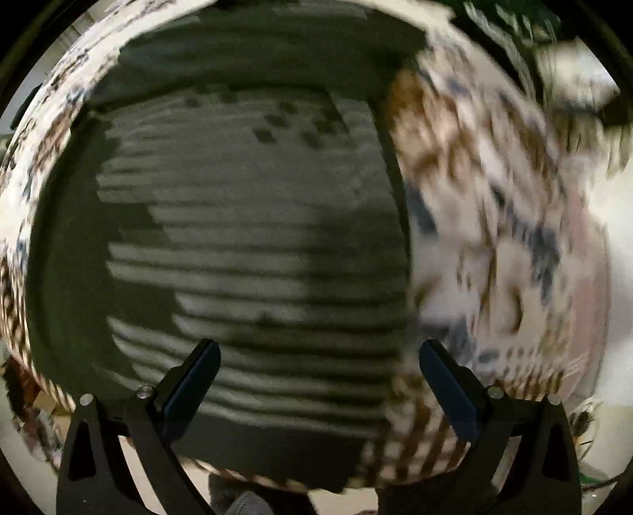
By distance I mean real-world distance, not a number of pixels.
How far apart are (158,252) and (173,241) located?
18 mm

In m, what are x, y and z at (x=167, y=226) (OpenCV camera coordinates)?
(-0.134, -0.038, 0.185)

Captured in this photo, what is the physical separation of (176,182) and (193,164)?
24 mm

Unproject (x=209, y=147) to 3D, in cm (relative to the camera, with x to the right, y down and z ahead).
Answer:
(-10.5, -11.7, 19.8)

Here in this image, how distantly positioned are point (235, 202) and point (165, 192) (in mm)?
77

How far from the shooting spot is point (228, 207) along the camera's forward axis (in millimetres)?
190

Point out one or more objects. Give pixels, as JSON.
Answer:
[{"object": "floral blanket", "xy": [494, 237]}]

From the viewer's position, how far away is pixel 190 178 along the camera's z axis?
0.630ft

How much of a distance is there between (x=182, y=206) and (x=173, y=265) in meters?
0.05

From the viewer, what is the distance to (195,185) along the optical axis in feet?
0.63

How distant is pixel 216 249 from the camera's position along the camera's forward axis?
7.27 inches

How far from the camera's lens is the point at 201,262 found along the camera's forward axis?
0.599 feet

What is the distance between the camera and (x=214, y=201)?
190 millimetres

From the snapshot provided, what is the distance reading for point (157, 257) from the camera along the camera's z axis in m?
0.18

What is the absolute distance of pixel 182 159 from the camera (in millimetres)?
194
